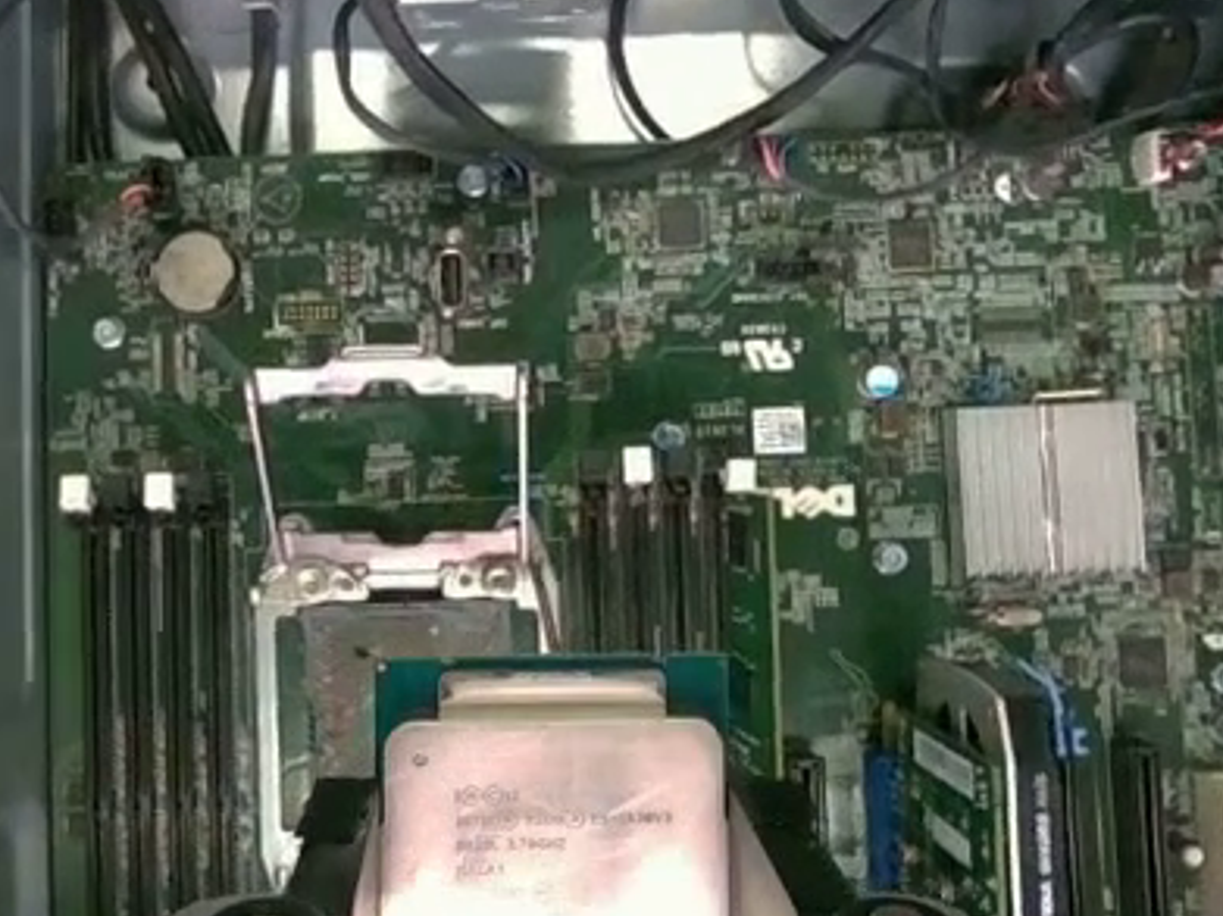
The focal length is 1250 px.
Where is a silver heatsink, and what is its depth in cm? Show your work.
Location: (1043, 473)
Edges: (954, 494), (1139, 485)
Size in pixels = sqrt((1139 - 954)^2 + (494 - 485)^2) = 185 px
Actual size: about 4.5 cm
Distance = focal length * actual size / size in pixels = 1250 * 4.5 / 185 = 30.4 cm
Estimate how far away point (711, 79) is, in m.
0.331
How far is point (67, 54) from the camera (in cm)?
33.6
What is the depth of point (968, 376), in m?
0.311
